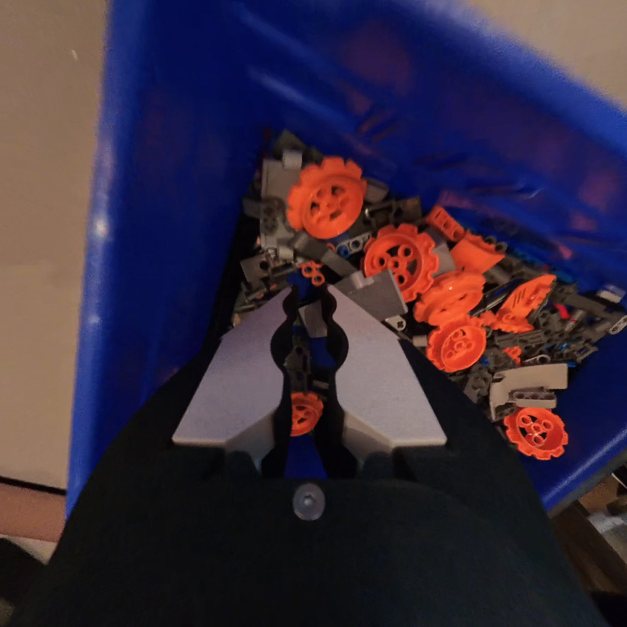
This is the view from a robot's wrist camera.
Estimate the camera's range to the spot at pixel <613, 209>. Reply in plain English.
About 7.5 cm from the camera.
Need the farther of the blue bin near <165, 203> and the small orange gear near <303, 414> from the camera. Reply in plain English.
The small orange gear lies farther out.
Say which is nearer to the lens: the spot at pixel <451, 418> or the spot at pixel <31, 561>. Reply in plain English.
Going with the spot at pixel <451, 418>.
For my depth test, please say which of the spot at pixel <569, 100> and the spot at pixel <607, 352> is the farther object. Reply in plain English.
The spot at pixel <607, 352> is the more distant one.
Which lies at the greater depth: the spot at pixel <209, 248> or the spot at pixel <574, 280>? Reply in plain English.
It's the spot at pixel <574, 280>.
